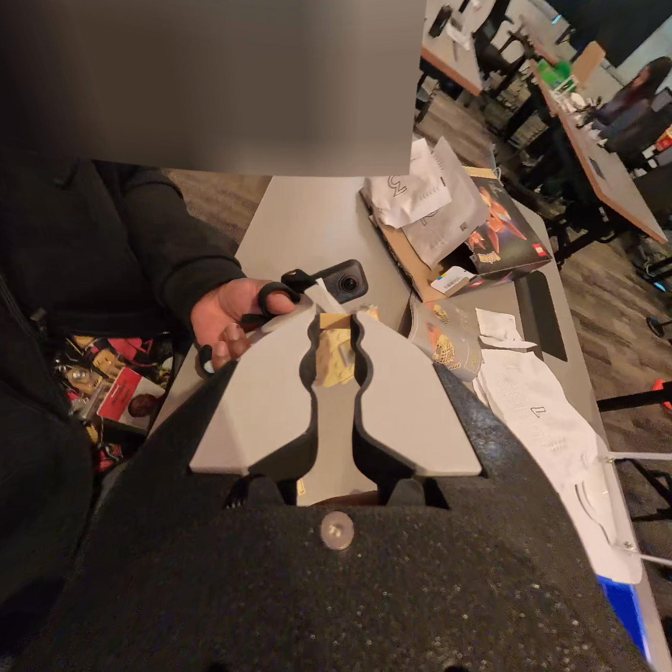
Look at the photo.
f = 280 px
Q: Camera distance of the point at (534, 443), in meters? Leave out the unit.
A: 0.42
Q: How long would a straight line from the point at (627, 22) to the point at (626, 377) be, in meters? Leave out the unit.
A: 5.25
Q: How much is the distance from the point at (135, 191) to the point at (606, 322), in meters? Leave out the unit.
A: 3.71
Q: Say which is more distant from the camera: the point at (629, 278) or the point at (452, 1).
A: point at (629, 278)
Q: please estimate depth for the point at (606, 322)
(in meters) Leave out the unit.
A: 2.72
